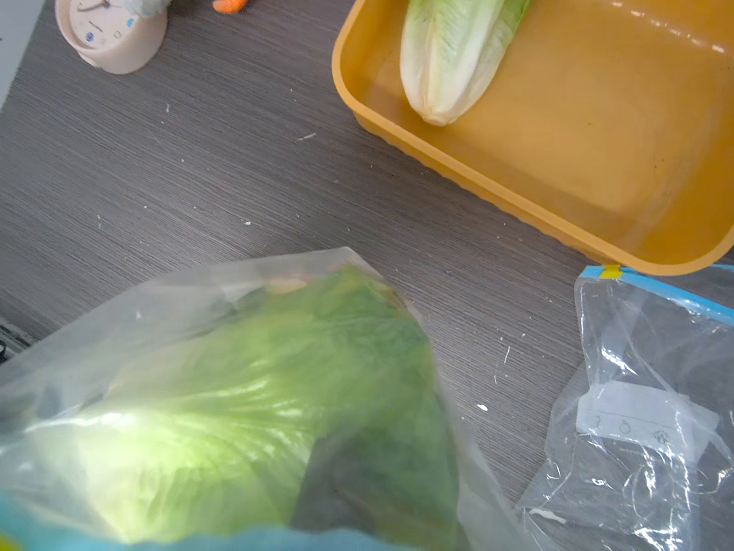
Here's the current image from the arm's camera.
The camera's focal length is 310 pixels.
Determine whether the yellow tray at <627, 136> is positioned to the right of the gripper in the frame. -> Yes
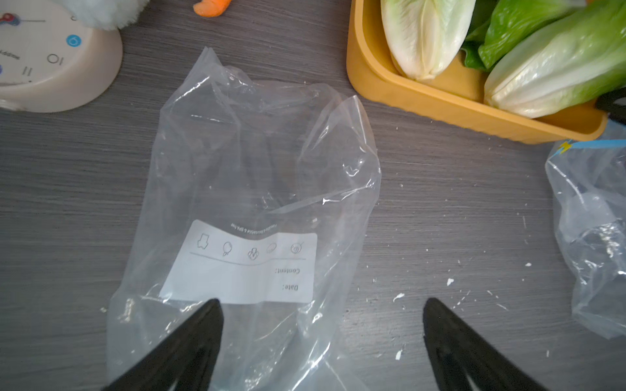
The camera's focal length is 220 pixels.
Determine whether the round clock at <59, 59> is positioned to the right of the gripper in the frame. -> No
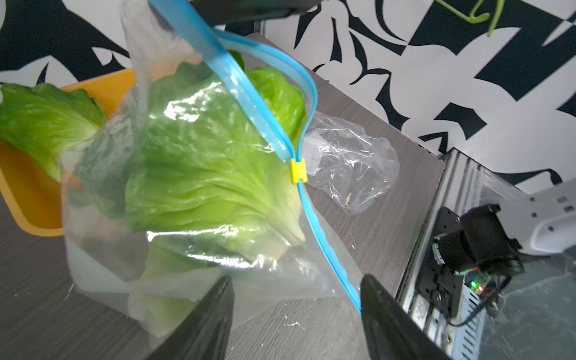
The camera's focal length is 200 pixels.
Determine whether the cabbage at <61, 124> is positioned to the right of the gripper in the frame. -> No
